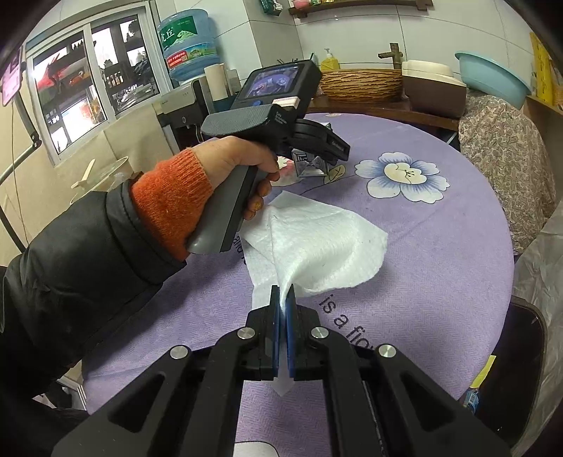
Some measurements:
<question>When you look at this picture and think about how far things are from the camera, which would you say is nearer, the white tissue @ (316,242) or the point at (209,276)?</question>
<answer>the white tissue @ (316,242)</answer>
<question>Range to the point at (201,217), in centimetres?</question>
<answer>16.6 cm</answer>
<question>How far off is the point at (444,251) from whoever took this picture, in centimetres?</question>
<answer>16.0 cm</answer>
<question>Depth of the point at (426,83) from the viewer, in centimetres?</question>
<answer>41.7 cm</answer>
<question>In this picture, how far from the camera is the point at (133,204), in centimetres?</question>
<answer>13.2 cm</answer>
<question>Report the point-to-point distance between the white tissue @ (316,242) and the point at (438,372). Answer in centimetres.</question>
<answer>12.9 cm</answer>
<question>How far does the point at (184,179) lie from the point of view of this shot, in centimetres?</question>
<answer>14.2 cm</answer>
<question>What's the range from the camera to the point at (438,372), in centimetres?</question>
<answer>9.4 cm</answer>
